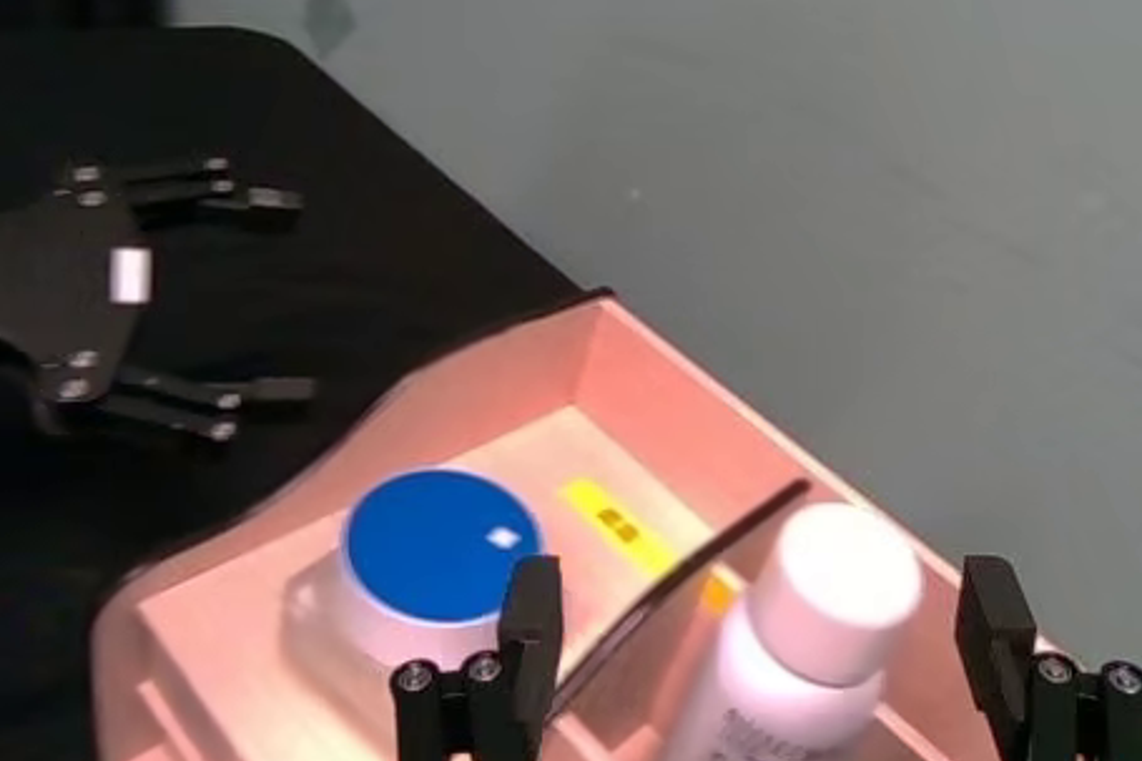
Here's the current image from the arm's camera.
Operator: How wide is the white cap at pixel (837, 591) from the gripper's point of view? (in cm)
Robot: Something like 3.2 cm.
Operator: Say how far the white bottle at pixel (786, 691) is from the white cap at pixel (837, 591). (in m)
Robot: It comes to 0.030 m.
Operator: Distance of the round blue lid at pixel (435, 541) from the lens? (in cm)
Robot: 26.0 cm or so.
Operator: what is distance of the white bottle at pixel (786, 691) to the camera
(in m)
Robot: Roughly 0.227 m.
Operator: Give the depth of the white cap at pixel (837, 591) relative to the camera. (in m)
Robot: Close to 0.218 m.
